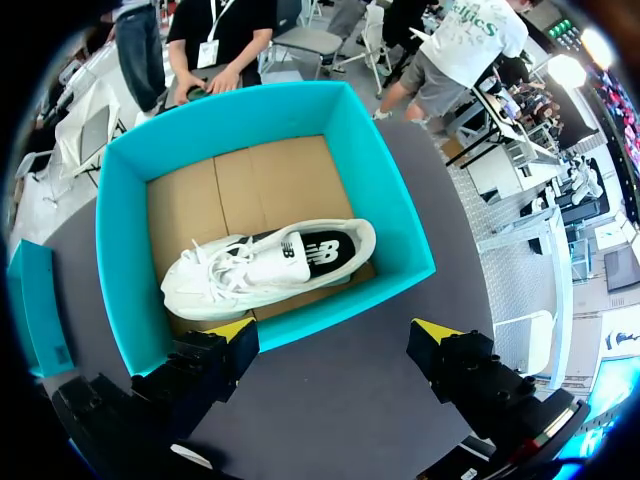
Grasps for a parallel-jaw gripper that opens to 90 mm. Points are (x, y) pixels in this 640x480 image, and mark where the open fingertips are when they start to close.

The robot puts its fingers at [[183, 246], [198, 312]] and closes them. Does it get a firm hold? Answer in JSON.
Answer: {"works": false, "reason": "finger_hits_object"}

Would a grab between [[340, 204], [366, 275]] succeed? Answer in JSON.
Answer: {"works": false, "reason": "off_balance"}

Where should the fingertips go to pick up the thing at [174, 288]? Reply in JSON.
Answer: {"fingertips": [[261, 228], [284, 303]]}

